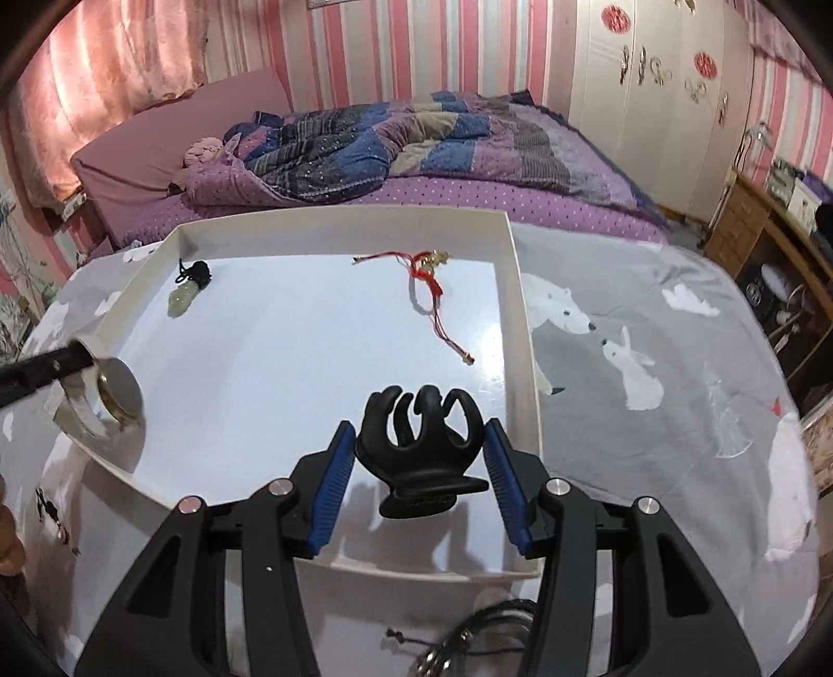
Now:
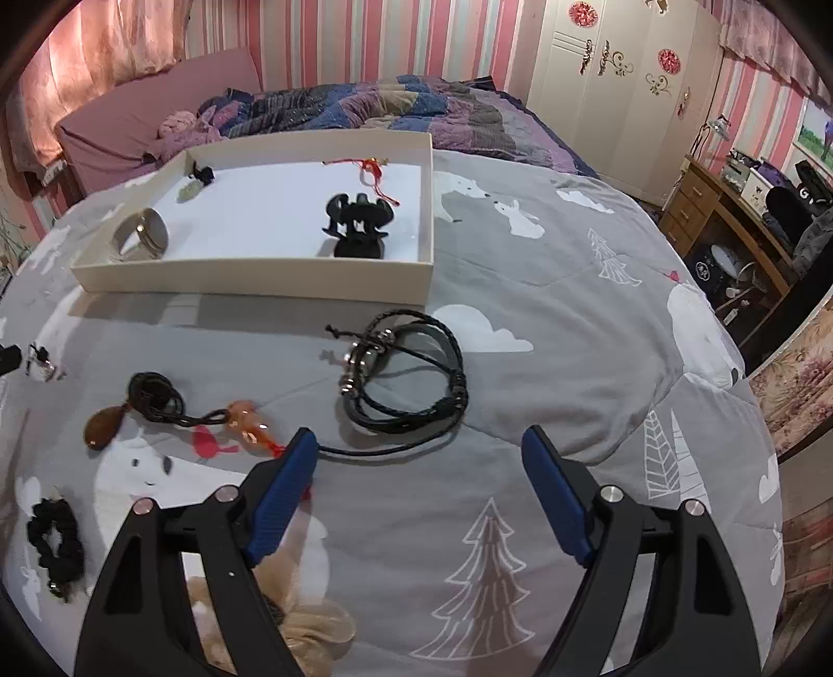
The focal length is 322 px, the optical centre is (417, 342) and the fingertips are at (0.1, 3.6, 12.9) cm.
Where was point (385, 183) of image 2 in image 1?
[448, 306]
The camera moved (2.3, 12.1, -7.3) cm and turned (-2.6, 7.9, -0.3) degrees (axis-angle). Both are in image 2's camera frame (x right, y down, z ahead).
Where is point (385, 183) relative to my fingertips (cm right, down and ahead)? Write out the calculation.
Match in image 1: (448, 306)
Lens distortion: too large to triangulate
Depth by eye ≈ 28.4 cm
Right of the camera ≈ -3.1 cm
Down from the camera ≈ -15.4 cm
Offset = (right, down, depth) - fingertips = (-3.1, -15.4, 28.4) - (0.1, 3.6, 12.9) = (-3.2, -19.0, 15.5) cm
Would closing now pinch that exact spot? no
